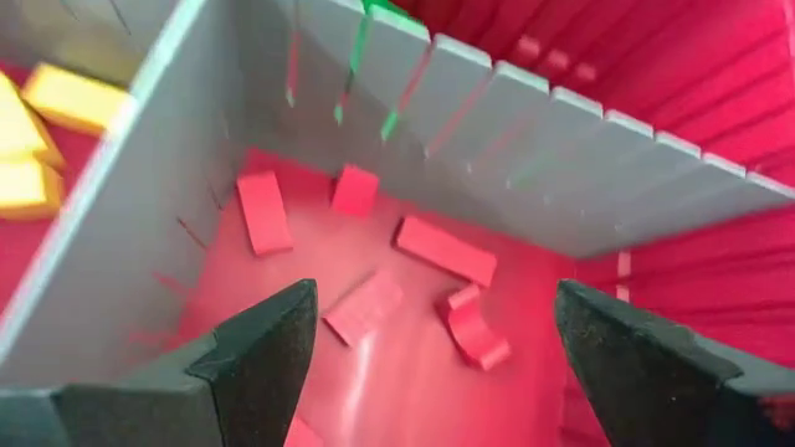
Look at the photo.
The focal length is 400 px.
Which way, left or right in the image, would the grey divider at [92, 298] be shoved if the misplaced red block at [357, 184] were pushed straight into it?
Answer: left
Which side edge, right or left, would the grey divider at [92, 298] leave the frame through if it took the longest horizontal path out?
Answer: right
If the camera's near clipping plane were pushed steadily outward, which of the grey divider at [92, 298] or the misplaced red block at [357, 184] would get clipped first?
Answer: the grey divider
Which statement about distance from the camera is true: the misplaced red block at [357, 184] is nearer or the grey divider at [92, 298] is nearer?
Answer: the grey divider is nearer
